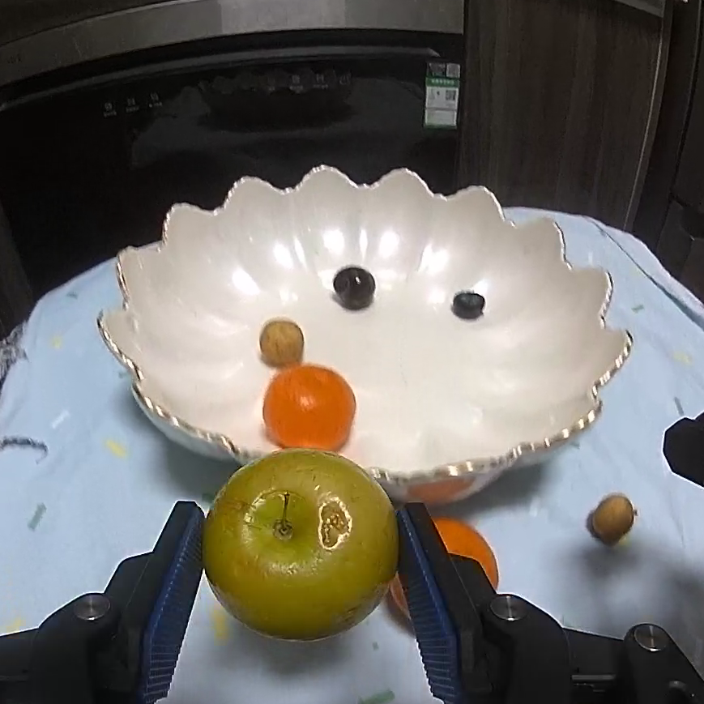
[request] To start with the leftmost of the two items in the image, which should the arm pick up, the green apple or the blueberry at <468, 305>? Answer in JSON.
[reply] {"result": "the green apple"}
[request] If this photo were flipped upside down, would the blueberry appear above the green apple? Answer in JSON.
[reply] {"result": "no"}
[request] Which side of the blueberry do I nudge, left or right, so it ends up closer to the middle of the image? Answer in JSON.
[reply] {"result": "right"}
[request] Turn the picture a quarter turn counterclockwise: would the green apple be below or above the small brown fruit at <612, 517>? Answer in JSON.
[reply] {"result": "below"}
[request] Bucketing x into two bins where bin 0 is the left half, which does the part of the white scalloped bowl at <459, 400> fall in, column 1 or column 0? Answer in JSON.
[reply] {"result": "column 1"}
